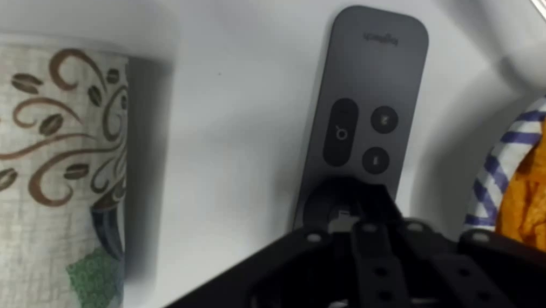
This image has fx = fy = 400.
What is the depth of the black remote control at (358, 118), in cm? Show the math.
Physical size: about 4.7 cm
Edge pixels: (313, 109), (410, 130)
Apparent size = sqrt((410 - 313)^2 + (130 - 109)^2) = 99 px
Distance = focal length * physical size / apparent size = 400 * 4.7 / 99 = 19.0 cm
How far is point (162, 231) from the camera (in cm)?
19.5
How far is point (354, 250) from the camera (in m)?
0.110
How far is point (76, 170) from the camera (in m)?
0.134
